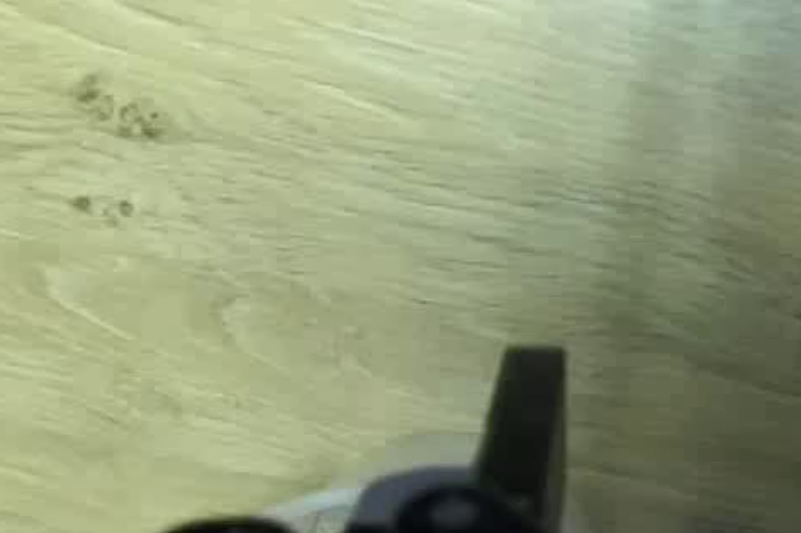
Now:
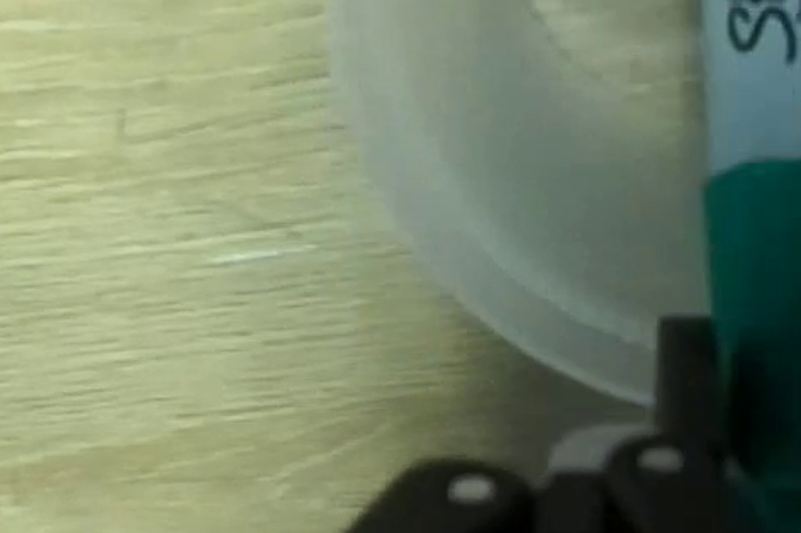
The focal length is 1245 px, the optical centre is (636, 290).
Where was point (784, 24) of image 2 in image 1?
out of view
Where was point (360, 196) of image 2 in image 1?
out of view
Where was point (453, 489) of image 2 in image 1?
on the gripper
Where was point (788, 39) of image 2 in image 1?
out of view
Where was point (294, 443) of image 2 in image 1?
out of view
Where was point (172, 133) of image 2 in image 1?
out of view
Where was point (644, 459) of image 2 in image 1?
on the gripper
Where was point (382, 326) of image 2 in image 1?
out of view
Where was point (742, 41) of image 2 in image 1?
out of view
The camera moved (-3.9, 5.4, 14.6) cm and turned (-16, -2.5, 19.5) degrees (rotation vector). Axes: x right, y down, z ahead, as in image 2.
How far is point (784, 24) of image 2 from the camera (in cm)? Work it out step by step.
Match in image 1: out of view, so can't triangulate
Depth ≈ 17.8 cm
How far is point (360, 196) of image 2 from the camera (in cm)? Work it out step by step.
Match in image 1: out of view, so can't triangulate
Depth ≈ 24.1 cm
